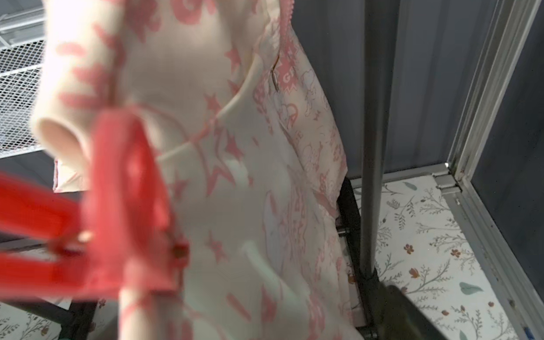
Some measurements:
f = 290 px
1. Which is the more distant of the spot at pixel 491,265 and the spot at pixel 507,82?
The spot at pixel 491,265 lies farther out.
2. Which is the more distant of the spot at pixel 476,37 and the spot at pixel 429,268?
The spot at pixel 429,268 lies farther out.
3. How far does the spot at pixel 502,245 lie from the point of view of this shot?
53.8 cm or so.
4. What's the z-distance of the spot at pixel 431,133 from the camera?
58.4 cm.
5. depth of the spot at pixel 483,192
I'd say 58.8 cm.
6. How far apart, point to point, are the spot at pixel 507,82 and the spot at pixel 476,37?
Best guess: 8.3 cm.
